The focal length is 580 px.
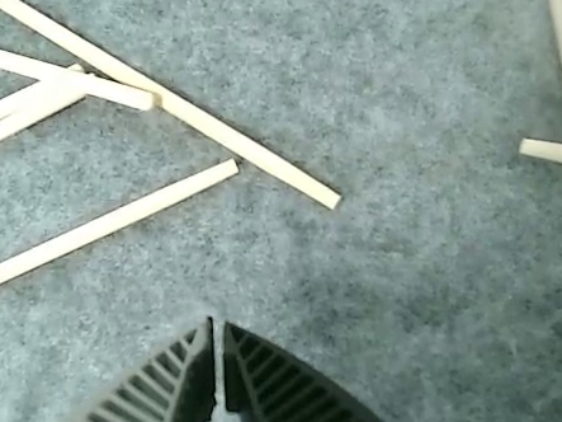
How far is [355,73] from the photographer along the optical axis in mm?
188

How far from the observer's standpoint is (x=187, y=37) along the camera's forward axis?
19.6cm

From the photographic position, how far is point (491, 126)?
18.4cm

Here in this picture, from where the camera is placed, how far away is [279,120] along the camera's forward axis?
19.3 cm

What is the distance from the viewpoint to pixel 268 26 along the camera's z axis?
192mm

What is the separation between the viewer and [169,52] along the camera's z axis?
196mm

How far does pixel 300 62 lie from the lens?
0.192 metres

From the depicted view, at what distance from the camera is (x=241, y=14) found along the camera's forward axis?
0.193 meters
